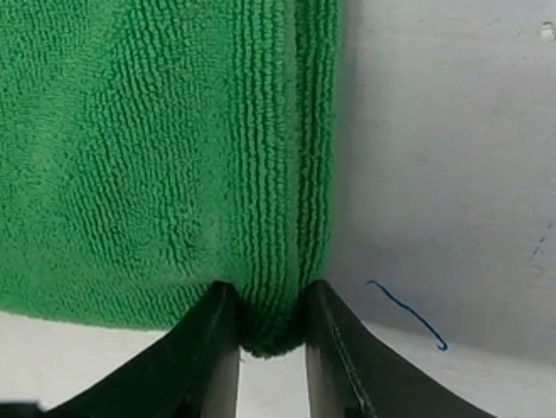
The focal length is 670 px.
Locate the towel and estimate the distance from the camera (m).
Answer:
(29,21), 0.131 m

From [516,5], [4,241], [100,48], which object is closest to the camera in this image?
[516,5]

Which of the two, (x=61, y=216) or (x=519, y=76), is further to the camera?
(x=61, y=216)

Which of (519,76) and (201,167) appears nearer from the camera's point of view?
(519,76)

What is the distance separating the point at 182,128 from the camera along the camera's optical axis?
0.13m

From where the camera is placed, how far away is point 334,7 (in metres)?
0.11

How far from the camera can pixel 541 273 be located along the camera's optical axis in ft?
0.43

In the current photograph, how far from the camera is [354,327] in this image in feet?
0.36

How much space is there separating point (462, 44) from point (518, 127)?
1.8 centimetres

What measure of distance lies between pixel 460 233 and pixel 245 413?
8.7cm

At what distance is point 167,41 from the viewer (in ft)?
0.40

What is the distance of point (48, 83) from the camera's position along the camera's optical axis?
13.7 centimetres

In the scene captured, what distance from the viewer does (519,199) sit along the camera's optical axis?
0.12 m

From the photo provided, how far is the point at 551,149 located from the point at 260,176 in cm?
5.4

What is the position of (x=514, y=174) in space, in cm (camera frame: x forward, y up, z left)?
(12.2, 0.6, -4.4)

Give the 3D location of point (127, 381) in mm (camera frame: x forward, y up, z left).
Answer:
(88, -23, 20)

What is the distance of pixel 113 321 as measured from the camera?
0.16 metres
